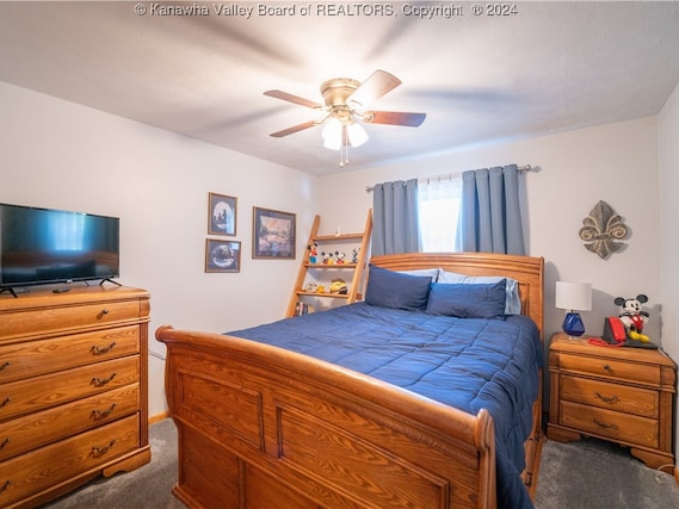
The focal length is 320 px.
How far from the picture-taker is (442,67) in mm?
1809

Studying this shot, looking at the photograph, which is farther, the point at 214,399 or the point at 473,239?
the point at 473,239

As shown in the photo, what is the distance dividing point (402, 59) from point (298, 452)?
194 centimetres

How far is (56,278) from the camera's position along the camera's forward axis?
185 cm

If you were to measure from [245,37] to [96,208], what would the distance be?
5.46 ft

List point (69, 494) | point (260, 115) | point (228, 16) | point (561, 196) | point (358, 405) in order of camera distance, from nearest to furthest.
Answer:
point (358, 405) < point (228, 16) < point (69, 494) < point (260, 115) < point (561, 196)

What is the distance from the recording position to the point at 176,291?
8.99 feet

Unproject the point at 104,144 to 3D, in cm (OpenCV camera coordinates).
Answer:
(-175, -82, 230)

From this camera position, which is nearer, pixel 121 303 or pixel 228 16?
pixel 228 16

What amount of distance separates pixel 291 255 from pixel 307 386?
110 inches

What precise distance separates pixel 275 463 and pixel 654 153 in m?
3.30

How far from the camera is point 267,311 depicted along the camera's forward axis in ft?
11.8

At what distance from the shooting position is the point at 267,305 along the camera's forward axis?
3.60 metres

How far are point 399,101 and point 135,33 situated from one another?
5.13 ft

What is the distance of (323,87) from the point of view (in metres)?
1.83

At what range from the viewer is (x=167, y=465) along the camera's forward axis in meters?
1.99

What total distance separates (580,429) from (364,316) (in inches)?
66.3

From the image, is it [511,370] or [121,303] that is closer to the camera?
[511,370]

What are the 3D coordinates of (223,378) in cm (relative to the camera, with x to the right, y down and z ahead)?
(-54, 58, 147)

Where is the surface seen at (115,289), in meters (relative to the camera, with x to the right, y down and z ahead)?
(-1.50, 0.23, 2.06)

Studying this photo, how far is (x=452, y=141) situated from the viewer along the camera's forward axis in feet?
9.86

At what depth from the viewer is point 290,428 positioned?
124cm

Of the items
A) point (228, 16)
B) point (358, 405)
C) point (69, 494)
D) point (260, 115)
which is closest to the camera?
point (358, 405)
